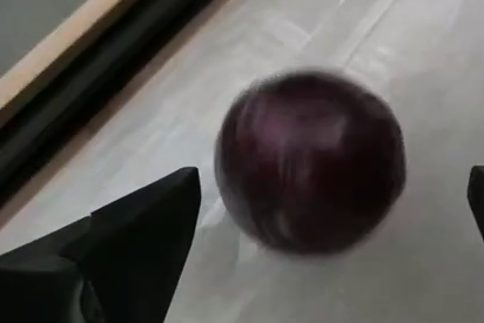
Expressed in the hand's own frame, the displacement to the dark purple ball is 1 centimeter left, 0 centimeters up and 1 centimeter forward.
